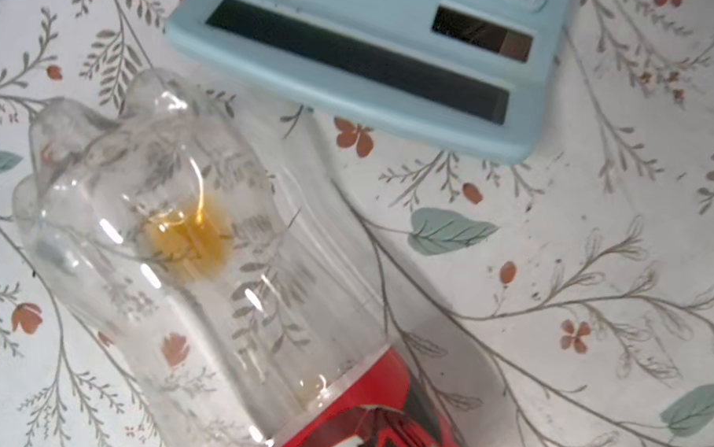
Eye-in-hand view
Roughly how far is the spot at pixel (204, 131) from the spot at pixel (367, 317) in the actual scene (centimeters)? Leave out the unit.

9.1

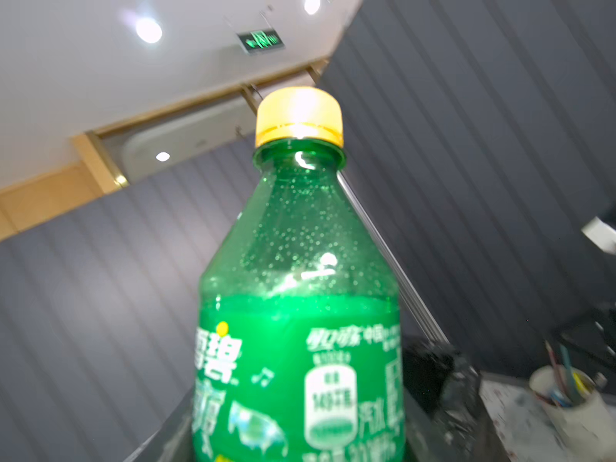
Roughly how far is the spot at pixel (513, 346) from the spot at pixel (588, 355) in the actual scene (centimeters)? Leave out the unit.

51.3

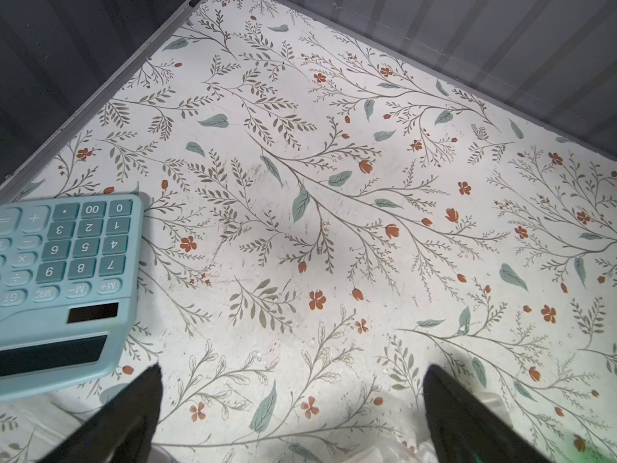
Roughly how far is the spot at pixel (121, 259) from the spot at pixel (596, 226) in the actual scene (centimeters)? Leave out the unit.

49.8

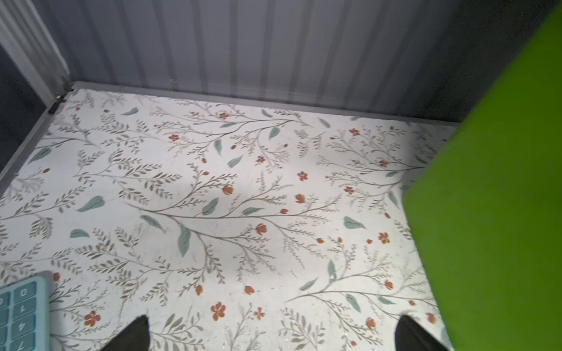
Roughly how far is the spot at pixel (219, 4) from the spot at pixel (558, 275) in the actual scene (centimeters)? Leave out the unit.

47.0

